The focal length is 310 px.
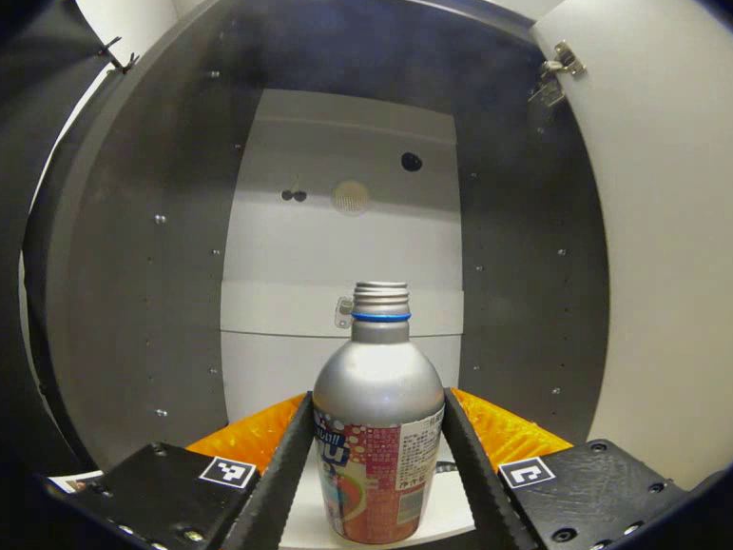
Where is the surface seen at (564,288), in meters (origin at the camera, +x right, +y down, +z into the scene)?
(0.179, 0.017, 0.235)

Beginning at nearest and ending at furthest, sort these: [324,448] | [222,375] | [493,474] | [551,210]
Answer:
[493,474]
[324,448]
[551,210]
[222,375]

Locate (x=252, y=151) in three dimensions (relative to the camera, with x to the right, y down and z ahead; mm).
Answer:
(-167, -197, 381)

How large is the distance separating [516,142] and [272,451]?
386 millimetres

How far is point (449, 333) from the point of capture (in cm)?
40.1

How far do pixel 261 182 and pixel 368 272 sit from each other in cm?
20.1

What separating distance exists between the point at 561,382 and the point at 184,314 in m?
0.35

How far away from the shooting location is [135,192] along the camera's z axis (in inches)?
5.33

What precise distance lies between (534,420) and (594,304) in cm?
15.2

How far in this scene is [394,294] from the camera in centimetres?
12.5

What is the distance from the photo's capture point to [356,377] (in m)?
0.11

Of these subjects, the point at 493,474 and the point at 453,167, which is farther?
the point at 453,167

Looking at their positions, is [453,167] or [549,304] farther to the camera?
[453,167]

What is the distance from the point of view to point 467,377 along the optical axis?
0.38 m

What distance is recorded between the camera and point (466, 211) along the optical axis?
417 millimetres

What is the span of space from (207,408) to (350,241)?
0.29m

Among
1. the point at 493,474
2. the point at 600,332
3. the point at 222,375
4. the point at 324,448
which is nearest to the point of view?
the point at 493,474

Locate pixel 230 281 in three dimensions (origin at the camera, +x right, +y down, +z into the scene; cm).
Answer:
(-16.8, 1.0, 35.0)

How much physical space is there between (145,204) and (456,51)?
0.39 m

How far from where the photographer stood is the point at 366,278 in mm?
388

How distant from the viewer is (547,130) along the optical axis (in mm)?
242

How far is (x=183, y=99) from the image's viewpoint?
0.516ft

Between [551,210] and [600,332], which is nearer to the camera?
[600,332]
